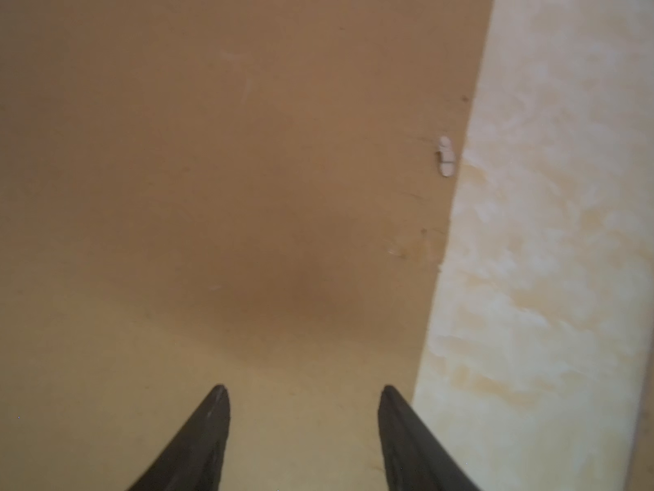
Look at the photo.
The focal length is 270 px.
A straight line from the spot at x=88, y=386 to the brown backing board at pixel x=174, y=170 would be 117mm long.
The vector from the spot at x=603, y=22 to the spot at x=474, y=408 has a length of 247mm.
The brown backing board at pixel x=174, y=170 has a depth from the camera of 150mm.
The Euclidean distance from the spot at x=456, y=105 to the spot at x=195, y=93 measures 159mm.
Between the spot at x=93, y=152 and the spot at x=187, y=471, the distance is 164mm.
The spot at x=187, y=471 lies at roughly 60mm from the camera.
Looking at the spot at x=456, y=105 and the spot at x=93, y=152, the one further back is the spot at x=456, y=105.
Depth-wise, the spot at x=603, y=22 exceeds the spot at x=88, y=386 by 68mm.
